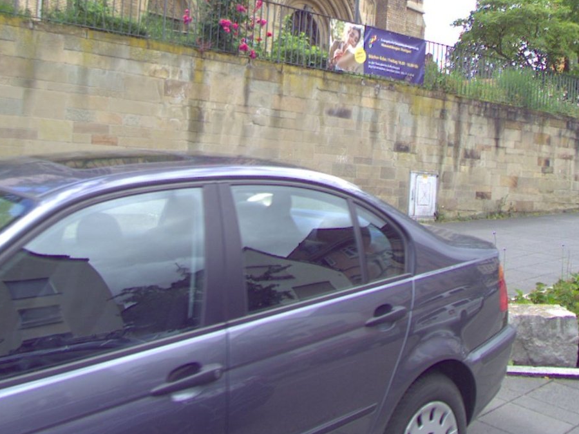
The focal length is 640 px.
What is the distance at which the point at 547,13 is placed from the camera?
22.9 m

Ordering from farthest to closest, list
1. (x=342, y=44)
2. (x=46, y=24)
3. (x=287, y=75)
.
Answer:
1. (x=342, y=44)
2. (x=287, y=75)
3. (x=46, y=24)

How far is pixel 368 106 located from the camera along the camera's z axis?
37.3 feet

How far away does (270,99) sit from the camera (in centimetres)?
1003

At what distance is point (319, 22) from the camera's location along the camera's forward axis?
35.0 feet

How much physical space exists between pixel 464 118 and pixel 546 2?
12435 mm

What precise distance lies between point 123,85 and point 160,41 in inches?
33.0

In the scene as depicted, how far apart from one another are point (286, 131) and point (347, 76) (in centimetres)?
160

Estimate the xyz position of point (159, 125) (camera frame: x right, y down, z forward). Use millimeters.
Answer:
(-1860, -1259, 8927)

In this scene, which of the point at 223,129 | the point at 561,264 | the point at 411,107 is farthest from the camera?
the point at 411,107

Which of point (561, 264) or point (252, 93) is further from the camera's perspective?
point (252, 93)

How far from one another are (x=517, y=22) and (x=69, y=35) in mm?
21338

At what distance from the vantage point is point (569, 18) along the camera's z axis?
22992 mm

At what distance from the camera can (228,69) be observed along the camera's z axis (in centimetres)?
952

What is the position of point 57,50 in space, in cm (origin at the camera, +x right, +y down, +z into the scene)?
(-298, -205, 791)

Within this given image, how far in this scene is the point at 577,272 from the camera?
319 inches

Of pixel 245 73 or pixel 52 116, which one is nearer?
pixel 52 116

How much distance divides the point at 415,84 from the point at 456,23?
1490 centimetres

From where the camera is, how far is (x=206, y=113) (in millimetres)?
9373

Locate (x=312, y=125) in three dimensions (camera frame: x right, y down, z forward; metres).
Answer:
(0.36, -1.46, 10.60)

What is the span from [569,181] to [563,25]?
1032 centimetres

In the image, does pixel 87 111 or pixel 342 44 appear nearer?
pixel 87 111

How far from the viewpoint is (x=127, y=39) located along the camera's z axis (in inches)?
334
